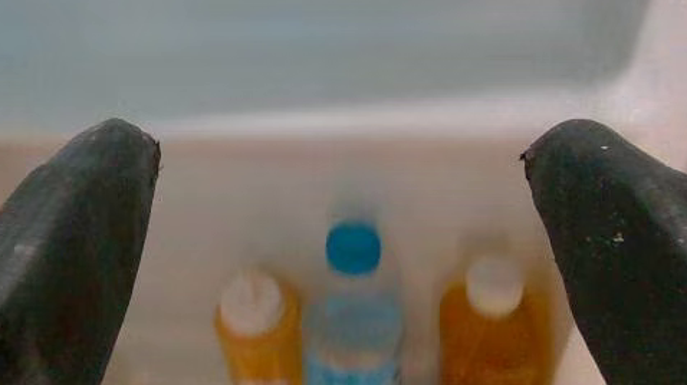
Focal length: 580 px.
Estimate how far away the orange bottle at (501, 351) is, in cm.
30.3
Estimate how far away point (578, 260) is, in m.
0.083
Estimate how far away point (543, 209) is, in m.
0.094
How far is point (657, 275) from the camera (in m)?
0.067
